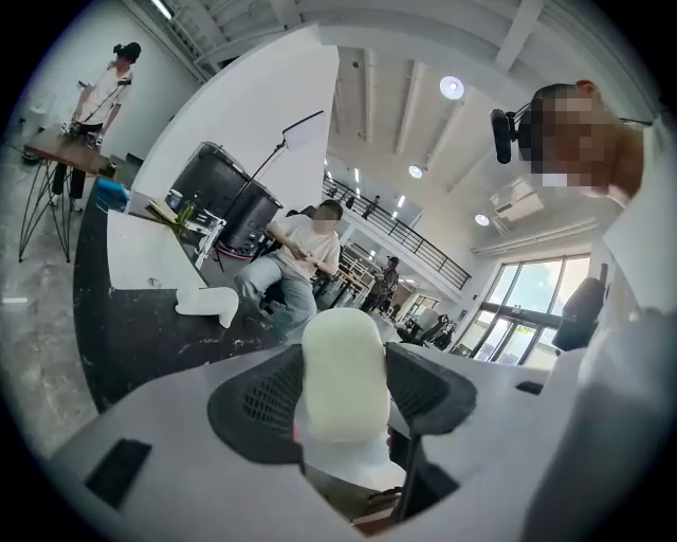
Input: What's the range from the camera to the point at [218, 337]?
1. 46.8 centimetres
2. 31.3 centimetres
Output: 2
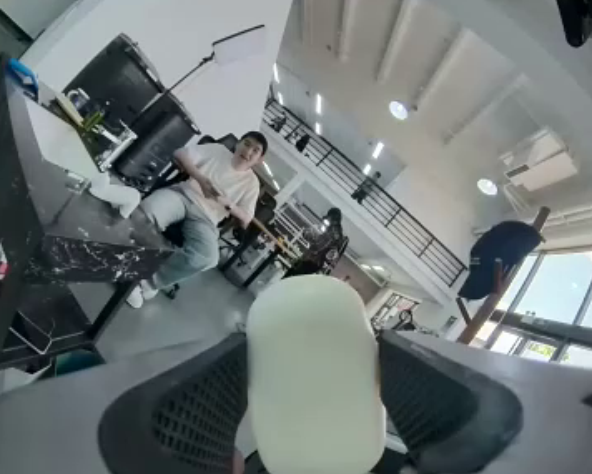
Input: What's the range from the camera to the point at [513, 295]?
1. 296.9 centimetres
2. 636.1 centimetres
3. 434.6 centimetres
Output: 3
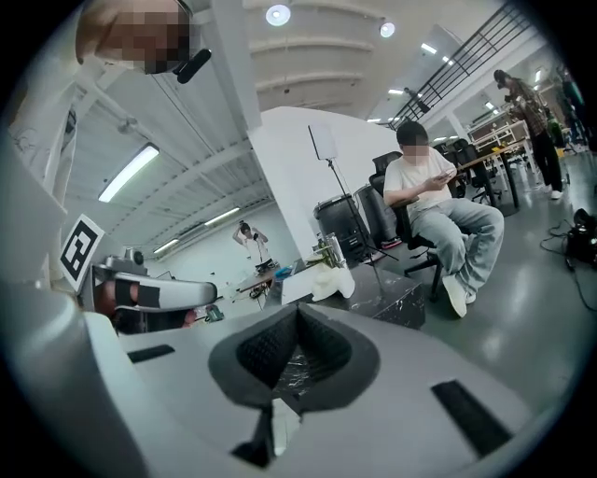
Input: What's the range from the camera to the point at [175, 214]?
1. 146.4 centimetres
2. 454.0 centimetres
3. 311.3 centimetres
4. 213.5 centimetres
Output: 3
